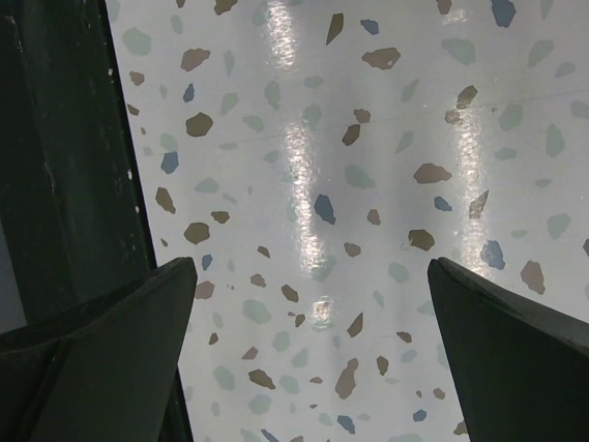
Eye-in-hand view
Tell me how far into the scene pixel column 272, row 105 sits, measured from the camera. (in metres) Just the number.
0.248
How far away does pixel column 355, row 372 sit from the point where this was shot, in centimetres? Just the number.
26.7
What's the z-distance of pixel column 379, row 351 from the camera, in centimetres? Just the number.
26.1
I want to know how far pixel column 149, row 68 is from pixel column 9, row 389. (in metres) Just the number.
0.241
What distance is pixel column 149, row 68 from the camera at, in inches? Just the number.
10.4
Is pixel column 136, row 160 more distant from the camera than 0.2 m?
yes
